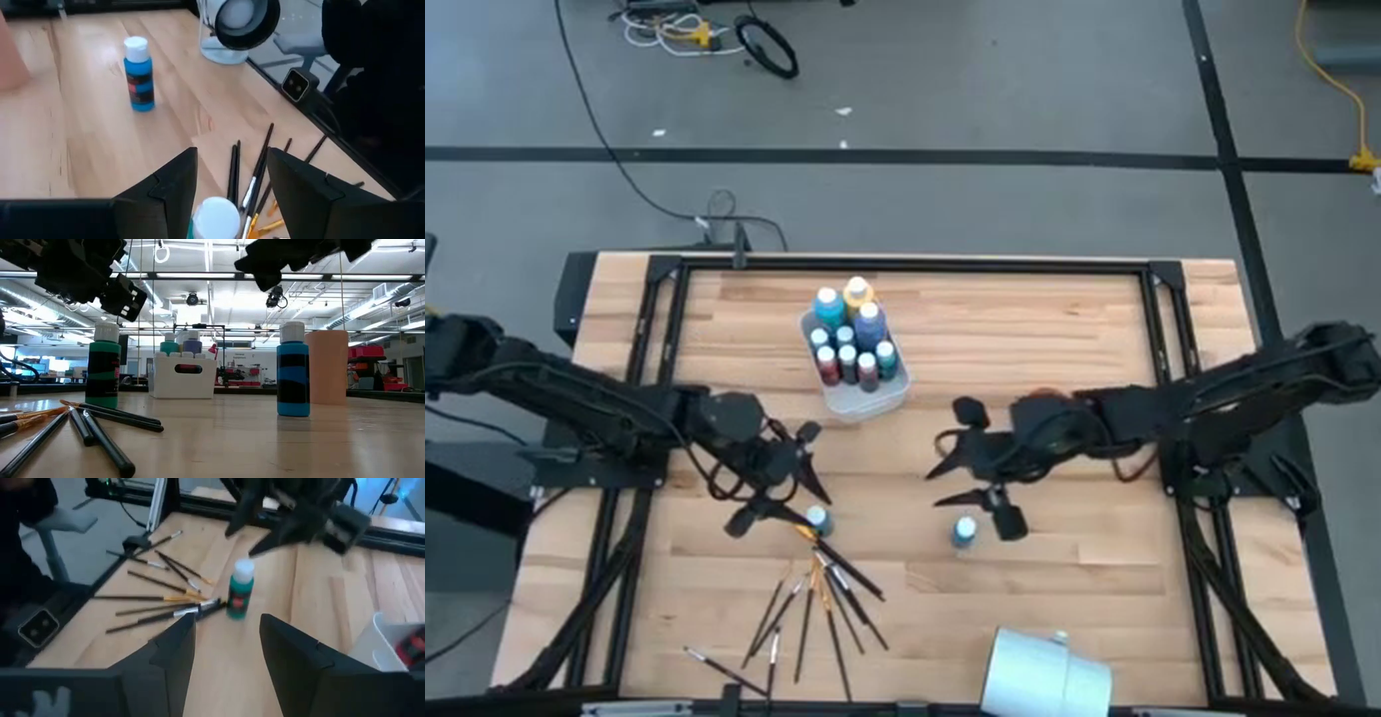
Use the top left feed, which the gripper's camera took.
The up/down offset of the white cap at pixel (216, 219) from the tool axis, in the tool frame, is 0.037 m down.
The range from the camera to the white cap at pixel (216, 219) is 0.120 m.
